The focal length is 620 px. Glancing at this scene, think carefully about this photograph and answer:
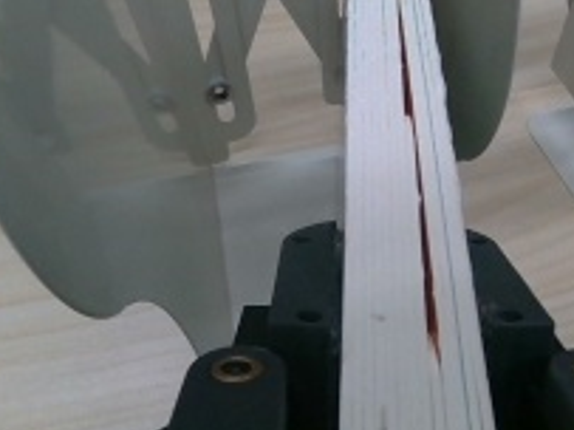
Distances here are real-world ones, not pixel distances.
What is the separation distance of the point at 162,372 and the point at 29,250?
5.60 inches

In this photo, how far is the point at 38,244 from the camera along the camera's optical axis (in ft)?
0.262

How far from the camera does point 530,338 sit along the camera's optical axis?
7.7 cm

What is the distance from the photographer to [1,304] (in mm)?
234

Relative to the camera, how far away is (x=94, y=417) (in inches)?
8.01

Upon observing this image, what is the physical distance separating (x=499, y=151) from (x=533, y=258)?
5.5 cm

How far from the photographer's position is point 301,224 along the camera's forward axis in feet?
0.791

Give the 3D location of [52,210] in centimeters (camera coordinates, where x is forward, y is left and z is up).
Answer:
(8.5, 3.1, 0.0)

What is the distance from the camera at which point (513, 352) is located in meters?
0.077

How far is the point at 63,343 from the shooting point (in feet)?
0.726

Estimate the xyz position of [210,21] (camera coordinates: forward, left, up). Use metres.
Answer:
(0.325, 0.038, 0.099)

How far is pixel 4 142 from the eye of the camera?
76 mm

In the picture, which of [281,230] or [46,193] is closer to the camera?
[46,193]

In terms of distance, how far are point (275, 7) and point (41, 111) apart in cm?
26.0

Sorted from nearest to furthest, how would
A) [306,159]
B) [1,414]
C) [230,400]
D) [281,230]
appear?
[230,400]
[1,414]
[281,230]
[306,159]

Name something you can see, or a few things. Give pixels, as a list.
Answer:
- thin book (411, 275)

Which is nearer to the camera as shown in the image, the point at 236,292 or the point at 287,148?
the point at 236,292

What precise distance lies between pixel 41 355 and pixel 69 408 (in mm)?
24
